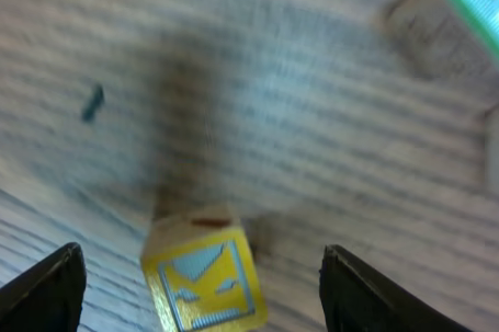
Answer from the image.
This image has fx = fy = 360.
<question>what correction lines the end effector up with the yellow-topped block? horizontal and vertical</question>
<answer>Left: 0.1 centimetres, down: 0.2 centimetres</answer>
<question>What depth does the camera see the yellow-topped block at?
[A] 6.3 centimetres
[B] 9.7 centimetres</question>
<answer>[B]</answer>
